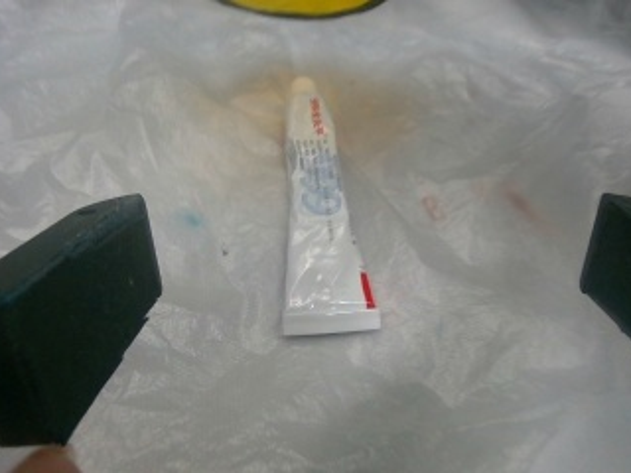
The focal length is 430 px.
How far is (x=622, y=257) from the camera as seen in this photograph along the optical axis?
0.233 feet

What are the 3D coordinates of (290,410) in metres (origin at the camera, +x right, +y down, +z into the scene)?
(-0.008, 0.055, 0.135)

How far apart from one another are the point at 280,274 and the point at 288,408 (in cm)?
4.9

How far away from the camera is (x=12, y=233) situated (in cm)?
16.4

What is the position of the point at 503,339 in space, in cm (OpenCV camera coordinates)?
(7.0, 3.9, 15.4)

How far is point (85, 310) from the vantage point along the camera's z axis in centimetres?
6.6

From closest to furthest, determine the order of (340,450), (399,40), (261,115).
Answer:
(340,450) → (261,115) → (399,40)

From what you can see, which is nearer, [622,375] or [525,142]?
[622,375]

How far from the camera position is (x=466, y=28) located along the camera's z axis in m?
0.28

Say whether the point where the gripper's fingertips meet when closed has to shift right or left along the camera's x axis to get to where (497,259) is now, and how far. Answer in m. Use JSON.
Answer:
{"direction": "right", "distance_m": 0.064}

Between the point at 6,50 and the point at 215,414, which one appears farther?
the point at 6,50

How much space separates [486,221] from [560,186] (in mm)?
51

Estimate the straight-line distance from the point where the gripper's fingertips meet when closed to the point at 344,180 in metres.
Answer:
0.09

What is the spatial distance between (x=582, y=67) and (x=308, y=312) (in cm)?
23.7

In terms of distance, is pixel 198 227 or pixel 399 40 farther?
pixel 399 40

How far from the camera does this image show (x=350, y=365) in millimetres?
145

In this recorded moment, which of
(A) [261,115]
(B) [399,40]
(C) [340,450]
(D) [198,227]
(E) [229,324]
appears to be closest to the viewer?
(C) [340,450]

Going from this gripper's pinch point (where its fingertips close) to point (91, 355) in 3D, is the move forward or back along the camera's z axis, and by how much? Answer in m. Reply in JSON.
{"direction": "back", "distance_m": 0.040}

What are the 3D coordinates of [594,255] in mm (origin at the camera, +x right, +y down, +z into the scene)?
(53, 4, 77)

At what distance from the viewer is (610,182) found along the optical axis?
0.20 metres

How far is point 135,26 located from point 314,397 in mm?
229

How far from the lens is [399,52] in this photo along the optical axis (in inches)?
10.53

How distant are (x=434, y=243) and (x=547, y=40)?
197mm

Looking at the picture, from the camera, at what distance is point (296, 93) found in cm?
21.0

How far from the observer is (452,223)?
0.608 ft

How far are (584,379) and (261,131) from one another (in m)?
0.17

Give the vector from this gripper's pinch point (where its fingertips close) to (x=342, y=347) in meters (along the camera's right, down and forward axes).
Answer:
(-0.004, 0.043, 0.042)
